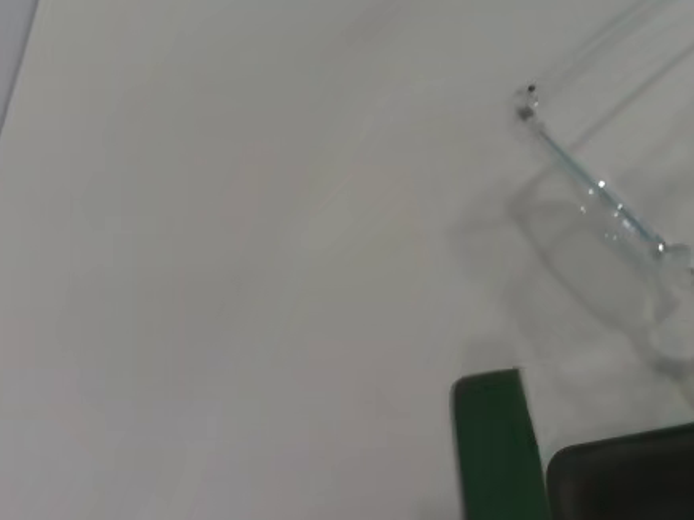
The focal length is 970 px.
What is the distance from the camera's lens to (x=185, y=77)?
1.451 ft

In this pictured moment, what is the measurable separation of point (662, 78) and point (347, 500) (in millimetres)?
172

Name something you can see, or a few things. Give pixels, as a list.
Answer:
- case [500,495]
- glasses [626,210]

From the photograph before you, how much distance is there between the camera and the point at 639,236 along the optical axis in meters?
0.30

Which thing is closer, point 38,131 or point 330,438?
point 330,438

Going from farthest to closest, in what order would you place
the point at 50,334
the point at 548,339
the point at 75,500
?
the point at 50,334, the point at 75,500, the point at 548,339

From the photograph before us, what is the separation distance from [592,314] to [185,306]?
0.16 metres

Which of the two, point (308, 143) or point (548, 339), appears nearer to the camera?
point (548, 339)

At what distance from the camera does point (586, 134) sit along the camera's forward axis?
33.0 centimetres

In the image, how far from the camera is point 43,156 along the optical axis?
0.47 meters

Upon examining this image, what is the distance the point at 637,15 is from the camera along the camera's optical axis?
0.34 m

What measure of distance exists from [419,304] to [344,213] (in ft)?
0.17

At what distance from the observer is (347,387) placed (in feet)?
1.08

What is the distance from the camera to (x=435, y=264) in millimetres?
334

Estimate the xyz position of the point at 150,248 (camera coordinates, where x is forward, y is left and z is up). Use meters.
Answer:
(0.403, 0.082, 0.005)

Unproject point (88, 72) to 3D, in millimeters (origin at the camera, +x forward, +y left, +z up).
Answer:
(479, 129, 94)

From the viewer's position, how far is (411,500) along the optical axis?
29.9 cm

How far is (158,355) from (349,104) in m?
0.12
